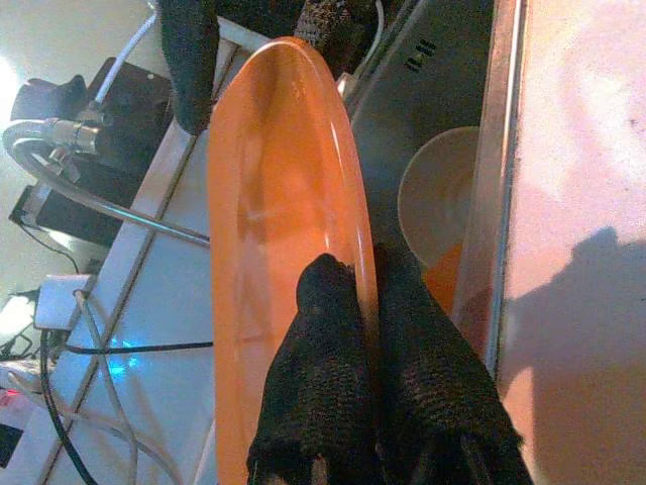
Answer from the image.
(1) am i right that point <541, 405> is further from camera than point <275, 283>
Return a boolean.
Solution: false
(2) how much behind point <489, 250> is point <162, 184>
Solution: 37.7 centimeters
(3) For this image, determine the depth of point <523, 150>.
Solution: 20.2 centimeters
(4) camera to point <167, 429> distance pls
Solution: 51.8 centimeters
